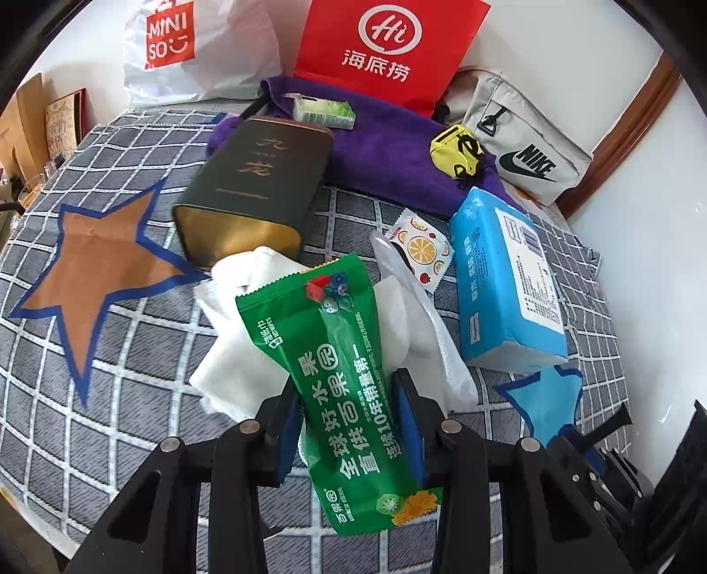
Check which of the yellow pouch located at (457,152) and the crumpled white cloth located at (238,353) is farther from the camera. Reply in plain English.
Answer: The yellow pouch sits farther back.
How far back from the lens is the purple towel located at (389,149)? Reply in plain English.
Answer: Roughly 30.0 centimeters from the viewpoint.
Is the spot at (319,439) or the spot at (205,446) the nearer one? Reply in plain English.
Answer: Going with the spot at (205,446).
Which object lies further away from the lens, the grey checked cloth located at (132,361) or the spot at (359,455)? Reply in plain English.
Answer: The grey checked cloth located at (132,361) is farther.
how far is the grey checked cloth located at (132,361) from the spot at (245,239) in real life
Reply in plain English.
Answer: My estimate is 10.4 centimeters.
